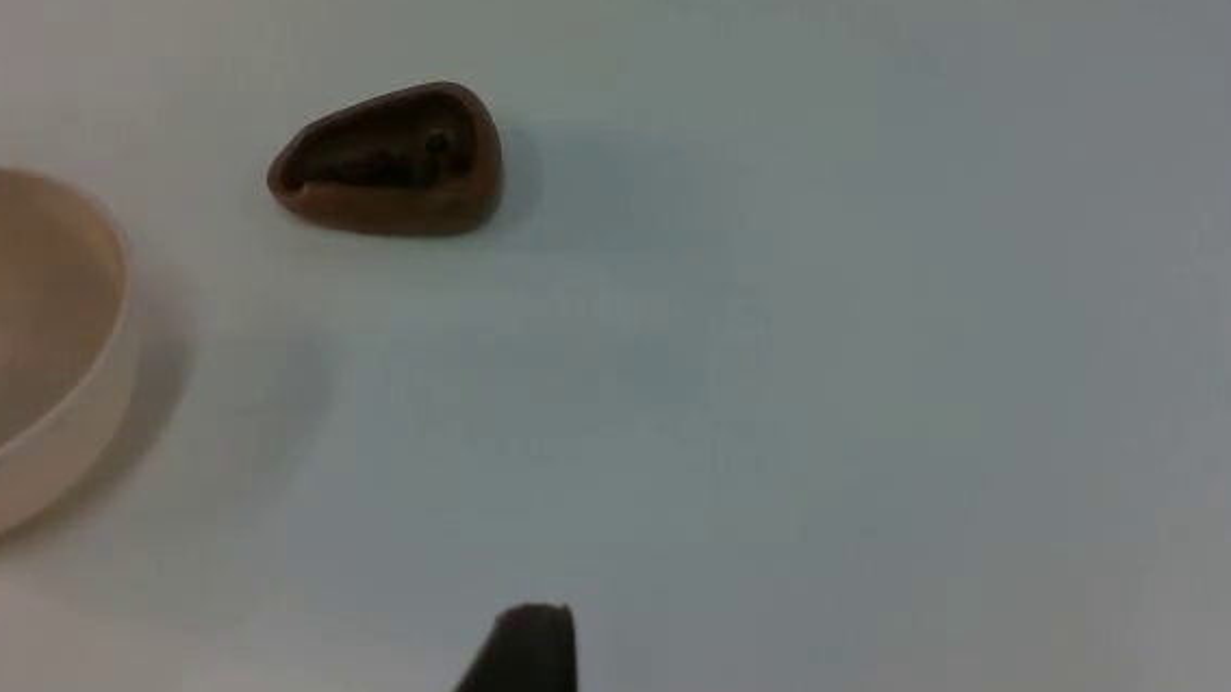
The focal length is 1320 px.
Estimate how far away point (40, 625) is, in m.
0.43
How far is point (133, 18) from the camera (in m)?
0.64
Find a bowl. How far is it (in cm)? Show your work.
Position in the image: (16, 348)
Endpoints: (40, 174), (40, 513)
Span in pixels = 513 - 174 = 339 px
Actual span ~ 12.2 cm
Depth = focal length * actual span / span in pixels = 1320 * 12.2 / 339 = 47.5 cm
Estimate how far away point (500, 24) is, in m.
0.63
